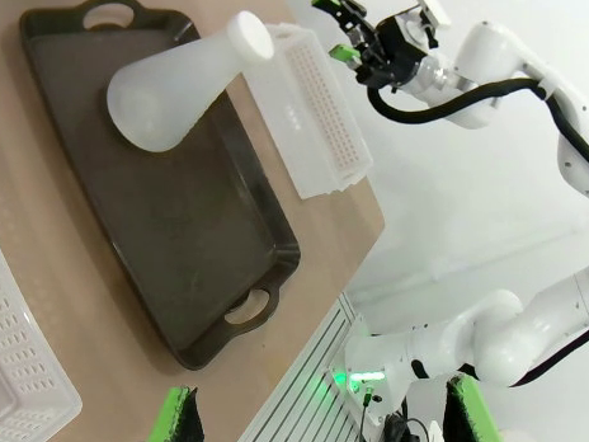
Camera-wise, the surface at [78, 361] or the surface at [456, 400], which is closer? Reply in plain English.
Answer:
The surface at [456, 400] is nearer the lens.
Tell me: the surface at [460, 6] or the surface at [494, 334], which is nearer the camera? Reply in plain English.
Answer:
The surface at [494, 334], by the look of it.
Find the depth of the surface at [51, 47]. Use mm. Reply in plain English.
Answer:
I'd say 408 mm.
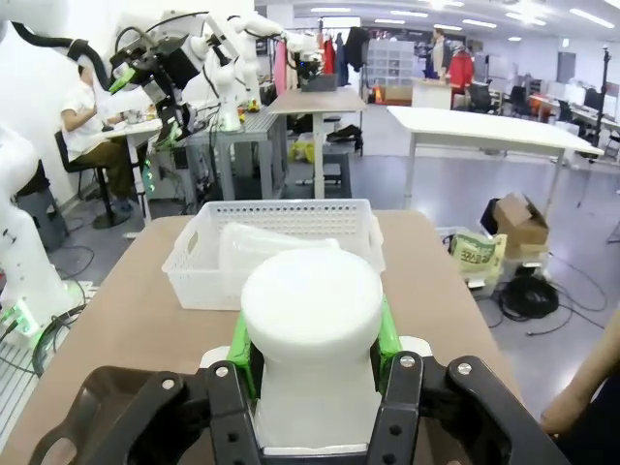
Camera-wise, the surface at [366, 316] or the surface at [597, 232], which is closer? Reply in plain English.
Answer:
The surface at [366, 316] is nearer the lens.
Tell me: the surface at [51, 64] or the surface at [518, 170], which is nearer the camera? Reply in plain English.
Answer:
The surface at [51, 64], by the look of it.
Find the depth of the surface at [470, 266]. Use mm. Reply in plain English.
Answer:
I'd say 1634 mm.
